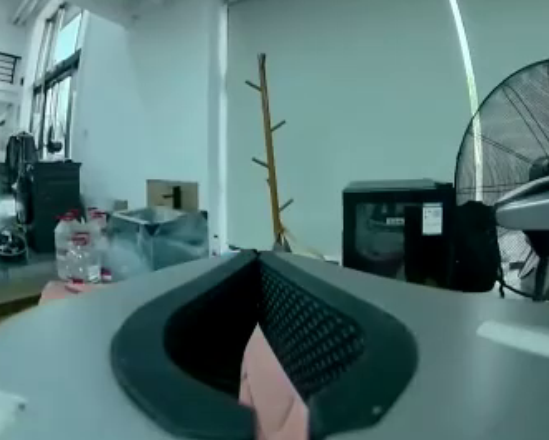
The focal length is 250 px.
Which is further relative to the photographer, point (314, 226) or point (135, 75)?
point (135, 75)

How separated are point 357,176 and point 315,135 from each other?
1.243 ft

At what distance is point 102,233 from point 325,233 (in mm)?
1614

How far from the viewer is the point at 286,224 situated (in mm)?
1789

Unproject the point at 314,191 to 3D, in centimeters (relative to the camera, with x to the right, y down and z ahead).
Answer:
(26.3, -17.9, 165.8)

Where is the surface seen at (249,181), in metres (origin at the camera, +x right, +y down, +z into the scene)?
(-0.182, -0.274, 1.827)

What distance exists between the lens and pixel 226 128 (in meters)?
1.814

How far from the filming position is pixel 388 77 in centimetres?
130.4

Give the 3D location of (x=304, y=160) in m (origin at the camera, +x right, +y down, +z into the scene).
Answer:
(0.203, -0.389, 1.635)

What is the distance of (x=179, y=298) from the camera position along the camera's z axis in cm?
7.9

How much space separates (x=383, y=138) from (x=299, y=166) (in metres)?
0.575

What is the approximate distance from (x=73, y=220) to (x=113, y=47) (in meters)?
1.911

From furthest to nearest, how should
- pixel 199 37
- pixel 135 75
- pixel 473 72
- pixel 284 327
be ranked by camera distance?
1. pixel 135 75
2. pixel 199 37
3. pixel 473 72
4. pixel 284 327

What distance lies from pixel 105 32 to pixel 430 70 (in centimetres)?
335.9

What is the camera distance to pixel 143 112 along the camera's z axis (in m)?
1.902

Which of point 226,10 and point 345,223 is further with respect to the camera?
point 226,10

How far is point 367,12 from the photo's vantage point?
3.997ft

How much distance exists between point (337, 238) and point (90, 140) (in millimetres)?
2763

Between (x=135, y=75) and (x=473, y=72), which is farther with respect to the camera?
(x=135, y=75)

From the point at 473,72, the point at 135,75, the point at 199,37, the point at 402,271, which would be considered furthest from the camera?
the point at 135,75

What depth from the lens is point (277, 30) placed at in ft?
4.837

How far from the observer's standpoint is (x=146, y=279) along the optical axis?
8.8cm

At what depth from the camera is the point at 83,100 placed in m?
2.324
